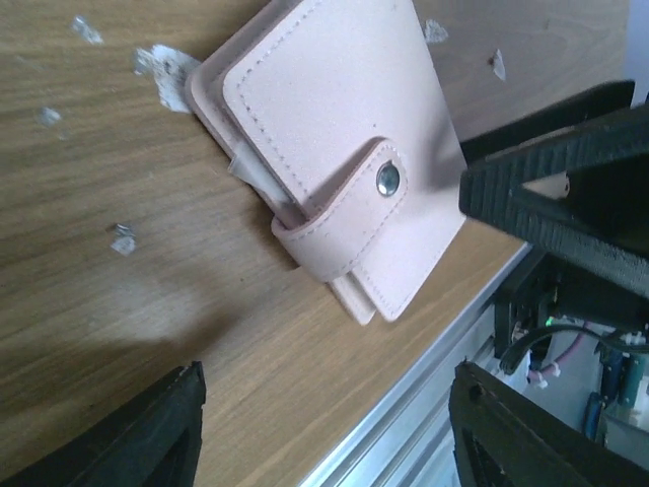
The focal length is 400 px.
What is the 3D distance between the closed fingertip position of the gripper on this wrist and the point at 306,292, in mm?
40

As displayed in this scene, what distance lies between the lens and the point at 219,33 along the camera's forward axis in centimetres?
9.4

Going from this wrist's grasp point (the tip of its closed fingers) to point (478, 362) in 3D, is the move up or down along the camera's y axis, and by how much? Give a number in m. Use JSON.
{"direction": "down", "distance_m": 0.039}

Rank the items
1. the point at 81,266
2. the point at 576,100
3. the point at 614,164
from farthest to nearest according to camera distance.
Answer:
the point at 576,100
the point at 614,164
the point at 81,266

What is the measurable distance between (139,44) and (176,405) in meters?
0.075

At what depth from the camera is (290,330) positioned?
127 millimetres

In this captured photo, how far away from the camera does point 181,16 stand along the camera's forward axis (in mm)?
87

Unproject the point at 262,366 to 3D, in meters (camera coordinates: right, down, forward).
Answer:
(-0.018, 0.036, 0.121)

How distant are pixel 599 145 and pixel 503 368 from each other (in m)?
0.202

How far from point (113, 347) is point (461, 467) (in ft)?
0.269

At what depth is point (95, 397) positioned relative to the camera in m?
0.087

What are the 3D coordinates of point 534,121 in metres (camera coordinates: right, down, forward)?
(0.088, -0.053, 0.165)

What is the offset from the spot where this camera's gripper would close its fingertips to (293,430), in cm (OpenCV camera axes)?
(-1.1, 2.8, 4.0)

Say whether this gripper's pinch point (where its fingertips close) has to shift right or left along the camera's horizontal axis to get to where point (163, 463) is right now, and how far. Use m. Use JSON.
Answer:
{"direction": "left", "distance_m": 0.033}

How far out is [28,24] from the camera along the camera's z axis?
2.70 inches

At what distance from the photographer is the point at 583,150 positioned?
0.360ft

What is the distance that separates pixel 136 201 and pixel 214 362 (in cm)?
4.8

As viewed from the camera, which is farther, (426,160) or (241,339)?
(426,160)

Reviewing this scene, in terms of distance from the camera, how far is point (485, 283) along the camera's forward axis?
0.789 feet

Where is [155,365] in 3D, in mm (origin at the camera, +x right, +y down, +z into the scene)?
(-40, 28, 96)

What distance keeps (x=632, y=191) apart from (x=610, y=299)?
7.30 inches

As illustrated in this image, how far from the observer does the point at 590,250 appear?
0.386 ft

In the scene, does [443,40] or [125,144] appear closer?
[125,144]

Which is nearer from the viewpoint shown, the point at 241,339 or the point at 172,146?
the point at 172,146

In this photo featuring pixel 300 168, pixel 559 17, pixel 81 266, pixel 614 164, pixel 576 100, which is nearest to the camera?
pixel 81 266

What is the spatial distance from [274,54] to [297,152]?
23mm

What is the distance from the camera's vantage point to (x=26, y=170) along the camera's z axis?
7.2 centimetres
